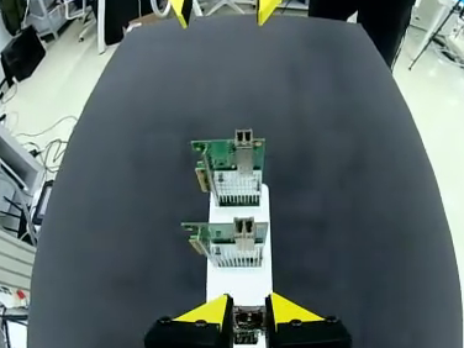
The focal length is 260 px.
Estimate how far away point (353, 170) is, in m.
0.374
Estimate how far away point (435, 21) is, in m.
1.456
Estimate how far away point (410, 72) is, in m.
1.709
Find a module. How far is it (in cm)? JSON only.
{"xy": [230, 168], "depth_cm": 25.1}
